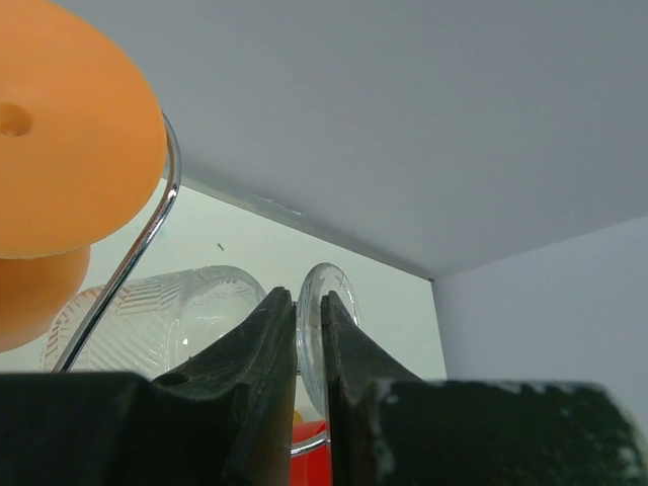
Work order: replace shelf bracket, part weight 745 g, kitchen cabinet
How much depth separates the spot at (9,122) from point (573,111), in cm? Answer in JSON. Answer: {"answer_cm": 42.0}
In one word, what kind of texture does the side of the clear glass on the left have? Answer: Ridged
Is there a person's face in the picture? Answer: No, there isn't.
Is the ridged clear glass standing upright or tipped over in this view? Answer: It appears tipped over on its side in this view.
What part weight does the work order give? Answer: The work order gives a part weight of 745 g.
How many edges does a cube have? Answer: Twelve edges
